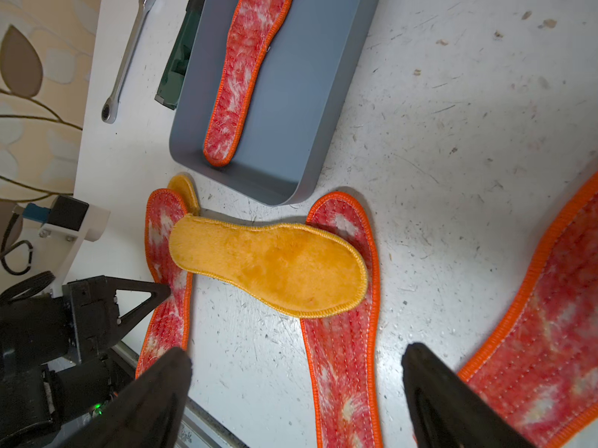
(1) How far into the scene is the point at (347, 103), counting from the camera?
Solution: Close to 22.5 centimetres.
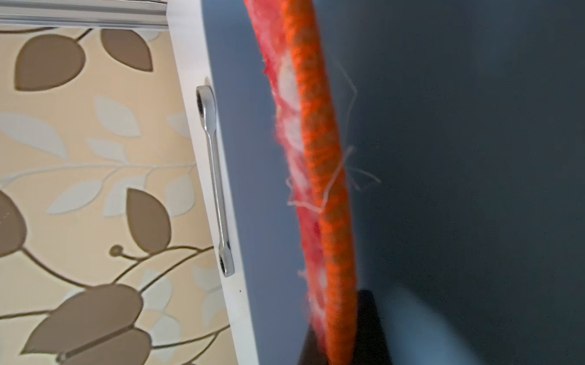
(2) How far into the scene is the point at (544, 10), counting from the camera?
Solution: Close to 4.4 centimetres.
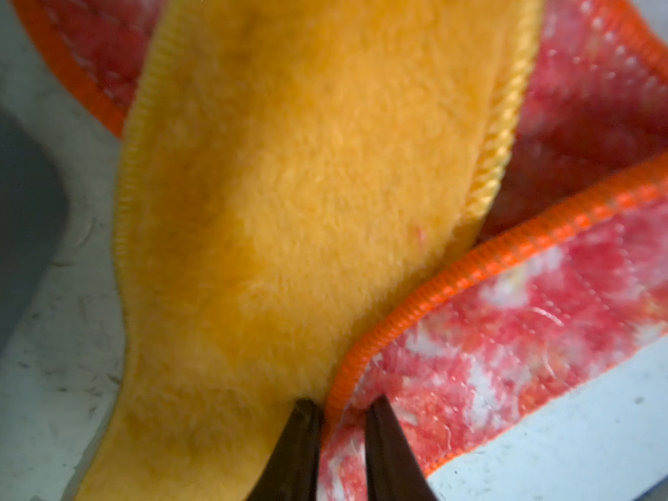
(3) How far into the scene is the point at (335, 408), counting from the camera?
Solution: Close to 8.3 centimetres.
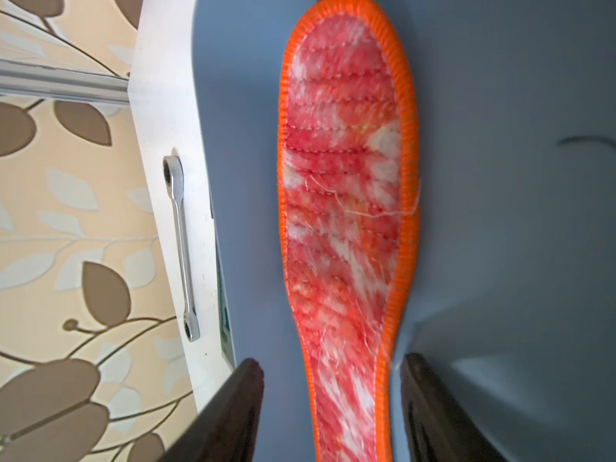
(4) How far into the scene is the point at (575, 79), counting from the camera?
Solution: Close to 5.2 centimetres.
